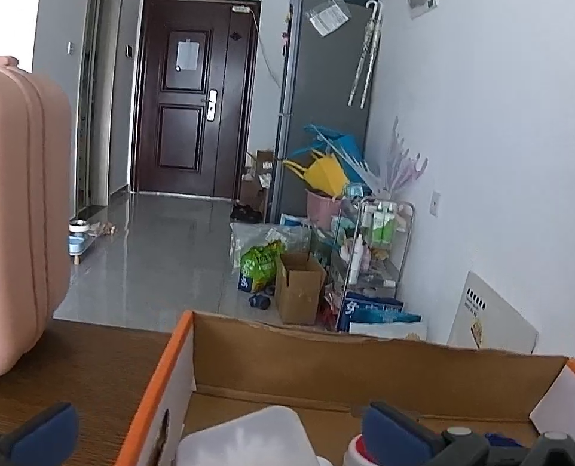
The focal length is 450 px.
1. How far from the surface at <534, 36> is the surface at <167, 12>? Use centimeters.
390.9 centimeters
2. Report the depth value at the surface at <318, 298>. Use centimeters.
208.4 centimeters
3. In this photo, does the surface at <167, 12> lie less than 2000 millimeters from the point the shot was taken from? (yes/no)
no
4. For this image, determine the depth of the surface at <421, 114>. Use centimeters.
192.3 centimeters
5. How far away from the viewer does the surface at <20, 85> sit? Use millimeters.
249 millimeters
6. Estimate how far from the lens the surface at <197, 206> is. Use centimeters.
418.3 centimeters
